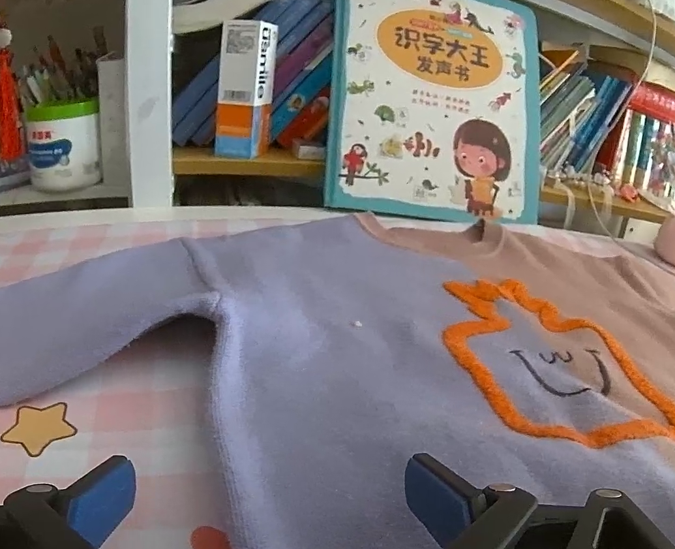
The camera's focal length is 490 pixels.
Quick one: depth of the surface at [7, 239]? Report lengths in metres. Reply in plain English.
0.357m from the camera.

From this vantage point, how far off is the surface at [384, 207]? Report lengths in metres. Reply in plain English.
The camera is 0.491m from the surface at [384, 207].

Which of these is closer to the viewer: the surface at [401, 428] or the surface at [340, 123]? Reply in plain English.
That's the surface at [401, 428].

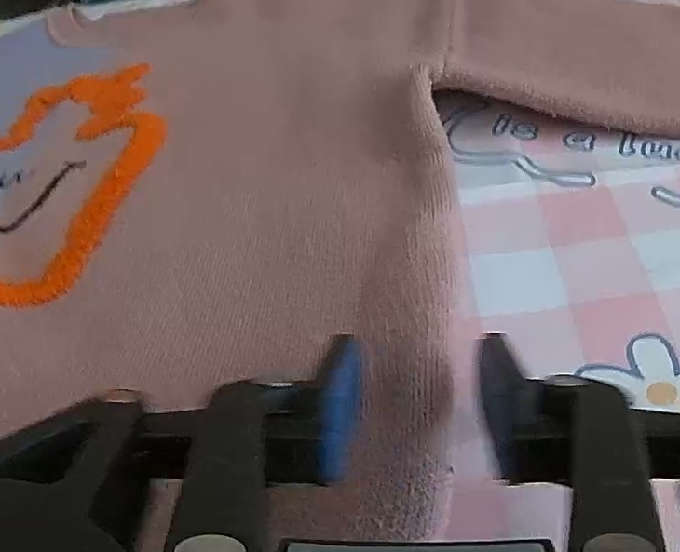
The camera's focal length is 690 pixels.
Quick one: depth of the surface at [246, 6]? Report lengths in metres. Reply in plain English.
0.391m from the camera.

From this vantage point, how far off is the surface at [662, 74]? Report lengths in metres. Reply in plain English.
The camera is 0.266m from the surface at [662, 74].

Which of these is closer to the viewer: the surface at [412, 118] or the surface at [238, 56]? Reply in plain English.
That's the surface at [412, 118].

